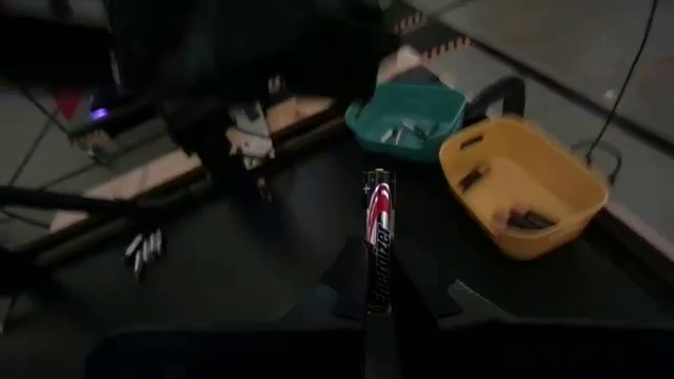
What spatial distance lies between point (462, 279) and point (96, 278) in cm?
50.9

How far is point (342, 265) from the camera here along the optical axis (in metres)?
0.082

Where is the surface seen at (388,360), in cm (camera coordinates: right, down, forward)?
(4.5, 15.8, 31.5)

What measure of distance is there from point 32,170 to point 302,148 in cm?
319.3

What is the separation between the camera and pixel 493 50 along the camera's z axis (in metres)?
2.156

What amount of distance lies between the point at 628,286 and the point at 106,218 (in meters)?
0.698

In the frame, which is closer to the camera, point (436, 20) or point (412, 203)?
point (412, 203)

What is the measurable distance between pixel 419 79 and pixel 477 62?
1800 millimetres

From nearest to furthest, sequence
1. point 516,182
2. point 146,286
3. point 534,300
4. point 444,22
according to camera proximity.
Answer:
point 534,300 < point 516,182 < point 146,286 < point 444,22

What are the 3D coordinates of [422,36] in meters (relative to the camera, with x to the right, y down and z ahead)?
(0.621, -1.147, 2.532)

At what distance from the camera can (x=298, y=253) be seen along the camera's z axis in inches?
16.85

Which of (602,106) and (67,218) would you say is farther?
(602,106)

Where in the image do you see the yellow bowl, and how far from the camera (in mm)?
(521, 184), 395 mm

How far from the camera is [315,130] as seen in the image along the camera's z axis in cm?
57.9

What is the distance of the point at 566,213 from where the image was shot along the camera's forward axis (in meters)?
0.351

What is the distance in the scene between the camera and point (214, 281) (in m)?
0.434

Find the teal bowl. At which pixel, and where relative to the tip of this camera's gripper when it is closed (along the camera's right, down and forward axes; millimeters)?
[412, 116], offset (102, -133, 421)

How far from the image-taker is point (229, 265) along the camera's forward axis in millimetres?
445

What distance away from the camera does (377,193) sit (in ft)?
0.325
